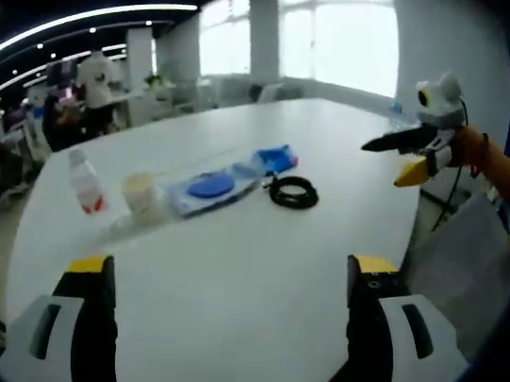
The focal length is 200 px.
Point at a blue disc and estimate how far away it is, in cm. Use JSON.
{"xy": [214, 185], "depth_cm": 44.5}
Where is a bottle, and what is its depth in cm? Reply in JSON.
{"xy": [86, 185], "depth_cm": 26.1}
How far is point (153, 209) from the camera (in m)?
0.348
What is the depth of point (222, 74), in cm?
357.1
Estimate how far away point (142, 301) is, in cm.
21.2
